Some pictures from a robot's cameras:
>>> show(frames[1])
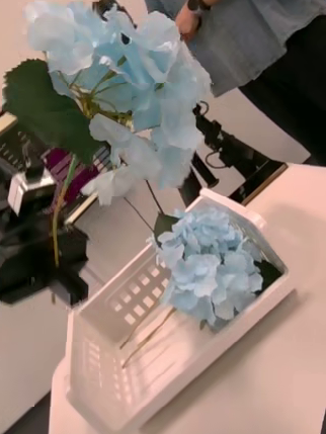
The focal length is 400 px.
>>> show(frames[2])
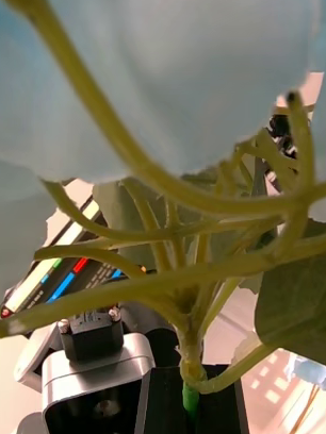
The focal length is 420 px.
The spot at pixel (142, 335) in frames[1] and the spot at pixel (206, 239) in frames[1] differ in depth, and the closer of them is the spot at pixel (206, 239) in frames[1].
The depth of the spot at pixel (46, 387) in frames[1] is 2.557 m.
